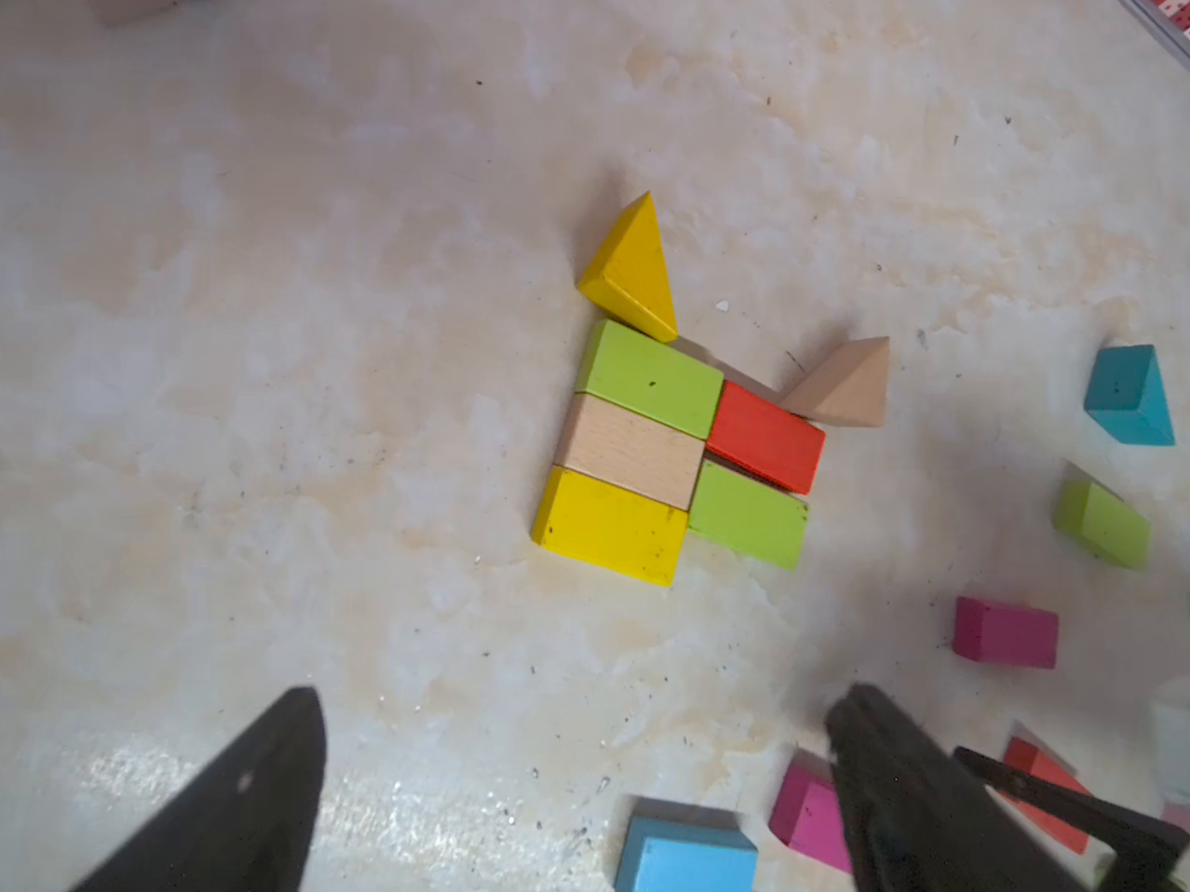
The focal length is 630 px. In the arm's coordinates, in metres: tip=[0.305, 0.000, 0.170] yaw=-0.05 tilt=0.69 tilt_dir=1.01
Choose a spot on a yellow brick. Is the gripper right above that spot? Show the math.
Yellow brick: pixel (608, 527)
Spot straight below the gripper: (424, 556)
Gap right in the picture ≈ 0.071 m
Gap up in the picture ≈ 0.009 m
Picture right, in the arm's axes = (cos(yaw), sin(yaw)) = (cos(-0.05), sin(-0.05)) = (0.999, -0.050)
Picture up, in the arm's axes = (-sin(yaw), cos(yaw)) = (0.050, 0.999)
Move = gap right * picture right + gap up * picture up = 0.071 * (0.999, -0.050) + 0.009 * (0.050, 0.999) = (0.071, 0.005) m
New position = tip + move = (0.305, 0.000) + (0.071, 0.005) = (0.376, 0.005) m
Distance to move = sqrt(0.071^2 + 0.005^2) = 0.071 m
Lined up (within 0.02 m)? 0.071 >= 0.02, so no
